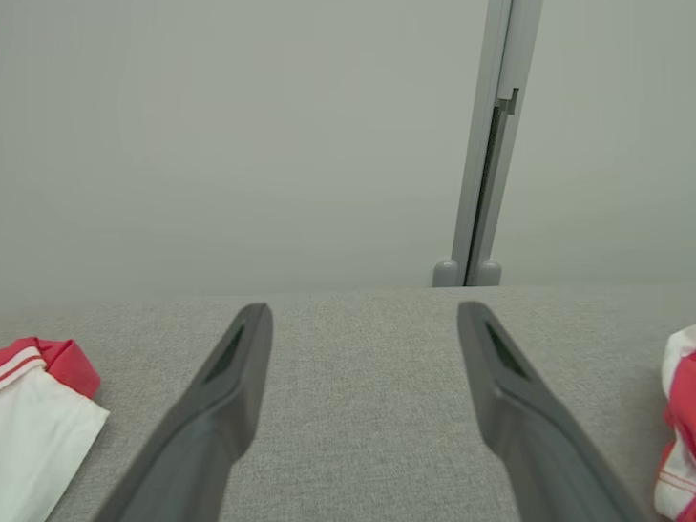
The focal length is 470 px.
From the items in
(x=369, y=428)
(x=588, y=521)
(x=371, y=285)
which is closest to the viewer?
(x=588, y=521)

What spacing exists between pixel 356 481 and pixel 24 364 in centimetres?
18.2

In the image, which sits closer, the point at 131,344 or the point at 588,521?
the point at 588,521

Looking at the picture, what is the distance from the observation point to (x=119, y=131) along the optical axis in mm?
636

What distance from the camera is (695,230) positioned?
75.8 centimetres

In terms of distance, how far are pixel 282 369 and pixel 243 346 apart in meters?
0.227

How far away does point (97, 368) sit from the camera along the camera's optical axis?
0.312 metres

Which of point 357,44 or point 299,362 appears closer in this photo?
point 299,362

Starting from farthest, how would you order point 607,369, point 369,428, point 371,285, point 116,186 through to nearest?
point 371,285 → point 116,186 → point 607,369 → point 369,428

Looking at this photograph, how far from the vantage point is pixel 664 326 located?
361 millimetres

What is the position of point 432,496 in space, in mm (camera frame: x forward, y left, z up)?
(218, -41, -113)

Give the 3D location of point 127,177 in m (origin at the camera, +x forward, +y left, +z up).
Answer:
(0.664, 0.300, 0.113)

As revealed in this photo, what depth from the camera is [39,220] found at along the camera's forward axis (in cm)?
68.2

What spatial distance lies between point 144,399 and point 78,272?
1.721 ft

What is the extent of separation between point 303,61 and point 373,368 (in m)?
0.453

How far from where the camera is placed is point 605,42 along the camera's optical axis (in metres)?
0.621

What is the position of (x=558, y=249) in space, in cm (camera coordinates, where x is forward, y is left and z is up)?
(76.3, -35.0, 1.9)

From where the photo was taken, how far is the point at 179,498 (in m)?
0.062

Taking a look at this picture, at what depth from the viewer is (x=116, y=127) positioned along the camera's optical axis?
634 mm

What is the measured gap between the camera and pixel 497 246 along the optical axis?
0.756m

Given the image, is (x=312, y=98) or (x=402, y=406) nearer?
(x=402, y=406)

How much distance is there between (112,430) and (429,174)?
54.8 cm

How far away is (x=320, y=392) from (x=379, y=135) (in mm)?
460
